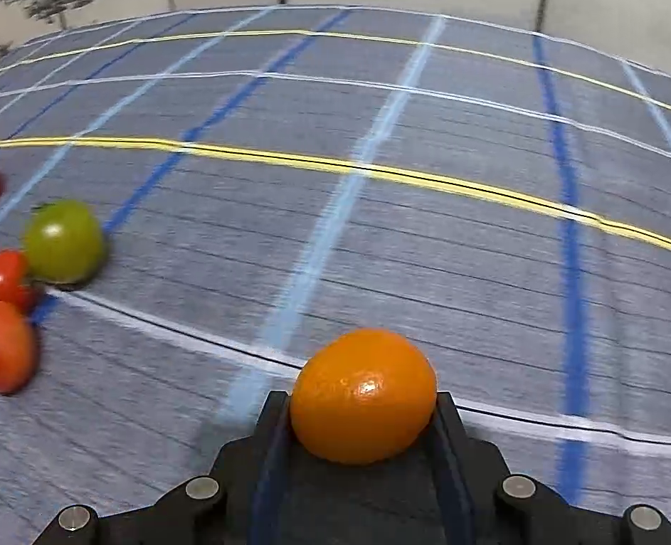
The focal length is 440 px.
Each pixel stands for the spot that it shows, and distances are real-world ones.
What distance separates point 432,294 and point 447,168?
0.274 ft

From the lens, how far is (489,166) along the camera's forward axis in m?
0.21

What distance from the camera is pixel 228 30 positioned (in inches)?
15.92

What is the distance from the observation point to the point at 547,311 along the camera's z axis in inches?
5.87

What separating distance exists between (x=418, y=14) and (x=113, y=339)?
0.45 meters

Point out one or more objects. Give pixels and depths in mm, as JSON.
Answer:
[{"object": "orange tomato", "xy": [363, 395], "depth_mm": 98}]

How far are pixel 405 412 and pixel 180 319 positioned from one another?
3.70 inches

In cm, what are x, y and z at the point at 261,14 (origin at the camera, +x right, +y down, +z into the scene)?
(-9.0, -30.3, 44.4)

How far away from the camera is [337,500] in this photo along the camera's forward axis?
0.11m

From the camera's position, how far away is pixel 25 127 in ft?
0.98

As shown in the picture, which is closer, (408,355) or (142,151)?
(408,355)

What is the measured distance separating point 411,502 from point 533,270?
0.339ft

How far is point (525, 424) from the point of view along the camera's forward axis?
4.74 inches

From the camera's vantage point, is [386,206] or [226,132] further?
[226,132]

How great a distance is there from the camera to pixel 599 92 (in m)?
0.29

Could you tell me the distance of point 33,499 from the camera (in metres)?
0.11

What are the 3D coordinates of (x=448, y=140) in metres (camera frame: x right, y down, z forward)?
(0.062, -0.074, 0.229)

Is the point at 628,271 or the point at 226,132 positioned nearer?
the point at 628,271
